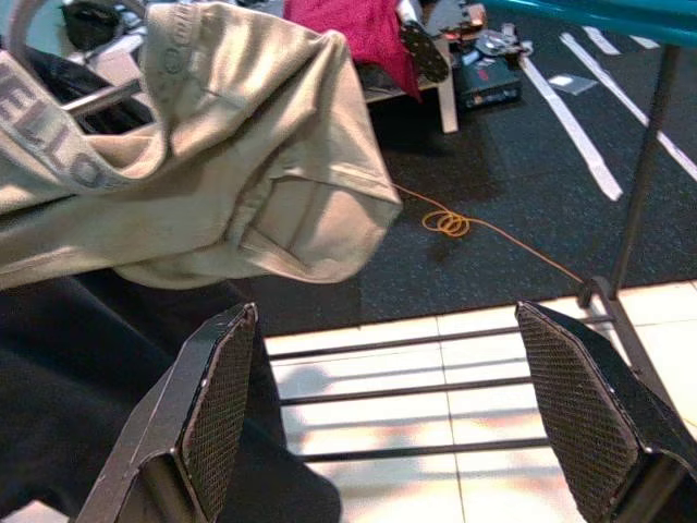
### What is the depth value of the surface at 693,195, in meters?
It's 1.060 metres away.

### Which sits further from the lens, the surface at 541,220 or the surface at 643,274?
The surface at 541,220 is further.

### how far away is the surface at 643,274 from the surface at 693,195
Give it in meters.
0.299 metres or so.

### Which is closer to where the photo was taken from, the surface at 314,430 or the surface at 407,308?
The surface at 314,430 sits closer.

